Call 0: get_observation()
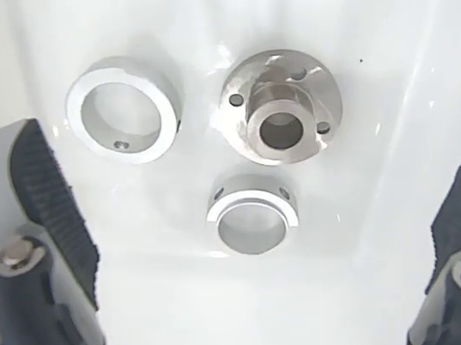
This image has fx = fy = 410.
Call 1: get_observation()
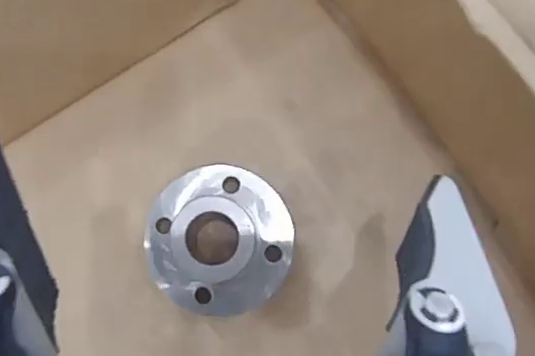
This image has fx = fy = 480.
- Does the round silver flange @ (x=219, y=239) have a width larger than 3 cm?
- yes
